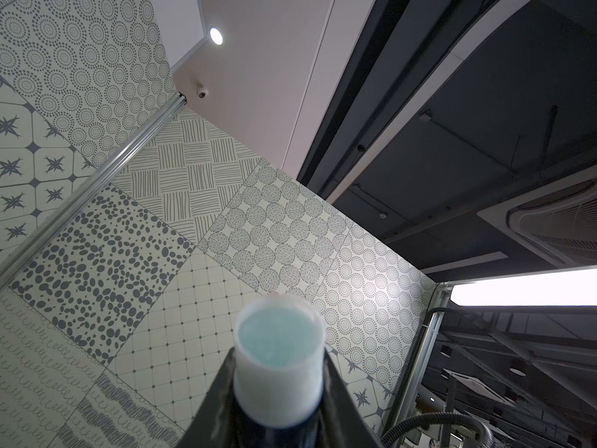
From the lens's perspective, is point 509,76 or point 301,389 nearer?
point 301,389

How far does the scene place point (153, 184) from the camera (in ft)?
2.420

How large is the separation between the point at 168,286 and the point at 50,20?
22.58 inches

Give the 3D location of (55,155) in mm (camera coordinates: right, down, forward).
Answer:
(-586, -154, 549)

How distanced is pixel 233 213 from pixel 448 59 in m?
1.430

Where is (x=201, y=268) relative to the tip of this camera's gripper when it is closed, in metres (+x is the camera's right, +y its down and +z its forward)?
(-0.270, 0.070, 0.597)

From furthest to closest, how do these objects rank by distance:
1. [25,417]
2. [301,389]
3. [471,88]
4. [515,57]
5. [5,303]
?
[471,88]
[515,57]
[5,303]
[25,417]
[301,389]

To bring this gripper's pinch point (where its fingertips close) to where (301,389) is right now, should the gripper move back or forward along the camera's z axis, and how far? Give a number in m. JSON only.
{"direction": "back", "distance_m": 0.031}

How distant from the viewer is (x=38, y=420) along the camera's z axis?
1.717ft

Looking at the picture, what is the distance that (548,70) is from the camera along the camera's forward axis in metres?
1.911

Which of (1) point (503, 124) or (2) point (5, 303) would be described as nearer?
(2) point (5, 303)

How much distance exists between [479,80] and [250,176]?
2.353 meters

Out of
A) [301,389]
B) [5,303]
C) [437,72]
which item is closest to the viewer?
[301,389]

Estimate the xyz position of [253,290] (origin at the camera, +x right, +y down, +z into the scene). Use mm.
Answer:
(-131, 175, 710)

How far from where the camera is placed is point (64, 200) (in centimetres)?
63.8

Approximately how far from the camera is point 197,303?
66.5 cm

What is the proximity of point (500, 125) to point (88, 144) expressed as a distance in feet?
9.796

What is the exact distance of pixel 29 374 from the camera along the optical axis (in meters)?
0.541

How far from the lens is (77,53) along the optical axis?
0.480 metres

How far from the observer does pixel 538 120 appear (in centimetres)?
218.9

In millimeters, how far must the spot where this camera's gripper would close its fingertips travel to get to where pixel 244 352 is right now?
37

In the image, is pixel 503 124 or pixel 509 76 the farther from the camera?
pixel 503 124

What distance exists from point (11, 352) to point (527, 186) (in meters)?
2.707

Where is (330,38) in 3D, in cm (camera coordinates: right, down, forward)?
(20.9, -120.4, 173.8)

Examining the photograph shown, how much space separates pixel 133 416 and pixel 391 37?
8.676ft

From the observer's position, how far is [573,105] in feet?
6.558

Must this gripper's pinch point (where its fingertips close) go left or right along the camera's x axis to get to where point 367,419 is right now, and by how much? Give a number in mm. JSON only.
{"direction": "right", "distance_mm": 187}
